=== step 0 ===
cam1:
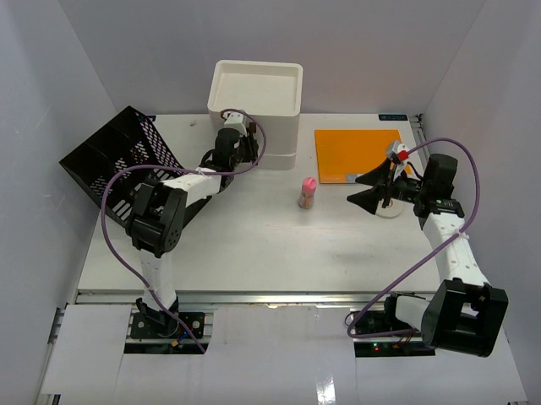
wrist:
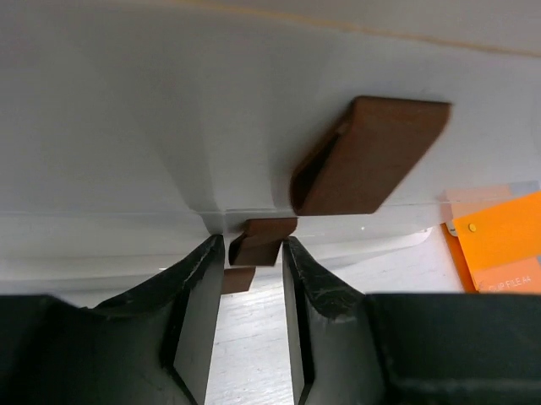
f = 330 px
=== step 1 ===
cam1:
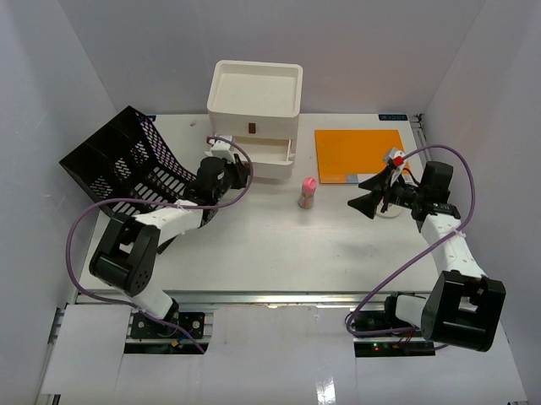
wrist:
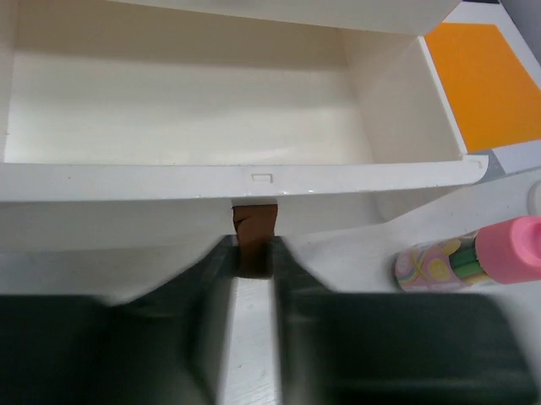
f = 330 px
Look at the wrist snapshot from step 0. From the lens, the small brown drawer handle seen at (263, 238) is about 14.4 cm away.
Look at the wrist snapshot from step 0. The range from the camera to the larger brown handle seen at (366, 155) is 8.0 cm.
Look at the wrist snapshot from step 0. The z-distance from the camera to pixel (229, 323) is 24.3 cm.
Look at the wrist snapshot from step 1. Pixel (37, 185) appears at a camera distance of 10.9 cm.
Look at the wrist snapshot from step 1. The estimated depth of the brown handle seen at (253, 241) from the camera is 13.9 cm.
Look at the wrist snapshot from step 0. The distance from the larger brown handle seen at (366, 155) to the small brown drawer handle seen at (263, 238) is 7.3 cm.
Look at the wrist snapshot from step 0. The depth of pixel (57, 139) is 7.1 cm.
